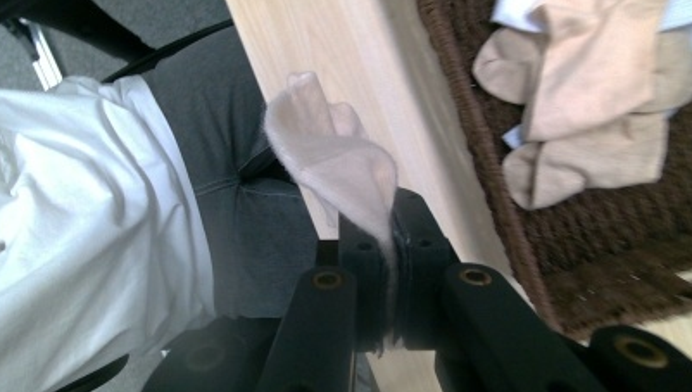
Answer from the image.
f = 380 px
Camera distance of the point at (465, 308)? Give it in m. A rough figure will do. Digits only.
0.06
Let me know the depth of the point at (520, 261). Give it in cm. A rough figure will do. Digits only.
26
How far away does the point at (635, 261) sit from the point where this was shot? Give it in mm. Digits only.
294
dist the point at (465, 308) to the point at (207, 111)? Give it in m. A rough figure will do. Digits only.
0.48
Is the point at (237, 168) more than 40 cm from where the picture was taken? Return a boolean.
true
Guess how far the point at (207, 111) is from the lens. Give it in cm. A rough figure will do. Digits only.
48
